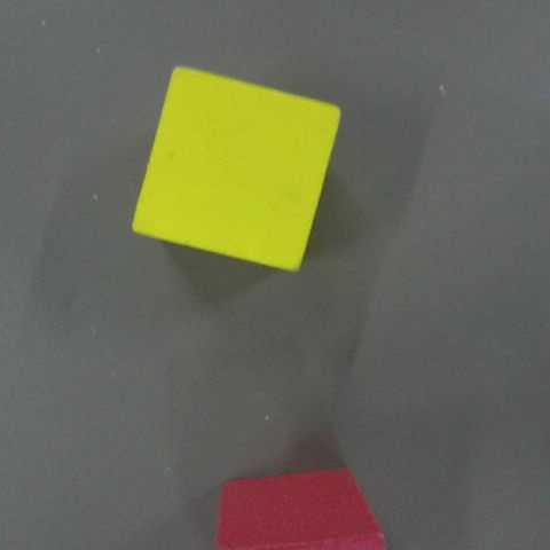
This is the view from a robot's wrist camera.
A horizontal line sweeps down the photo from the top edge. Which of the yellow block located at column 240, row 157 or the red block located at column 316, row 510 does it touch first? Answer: the yellow block
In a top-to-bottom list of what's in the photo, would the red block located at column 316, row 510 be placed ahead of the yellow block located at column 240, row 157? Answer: no
